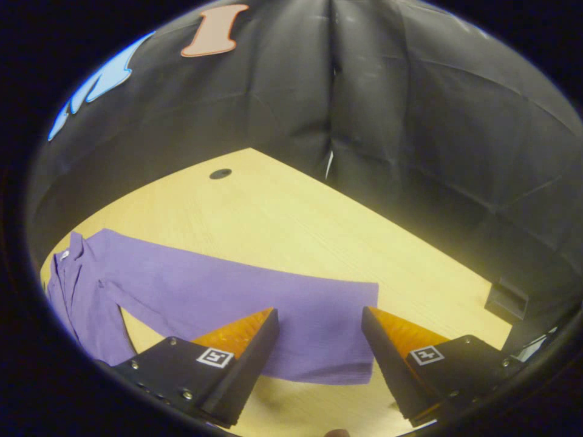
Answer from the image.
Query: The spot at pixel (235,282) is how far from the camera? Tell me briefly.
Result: Somewhere near 7.2 inches.
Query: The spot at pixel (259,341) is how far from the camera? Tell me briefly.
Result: Somewhere near 3.5 inches.
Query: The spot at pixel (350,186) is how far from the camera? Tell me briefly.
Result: Somewhere near 23.9 inches.
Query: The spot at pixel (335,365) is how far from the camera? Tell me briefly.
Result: Somewhere near 4.2 inches.
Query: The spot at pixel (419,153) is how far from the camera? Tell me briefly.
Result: Somewhere near 15.2 inches.
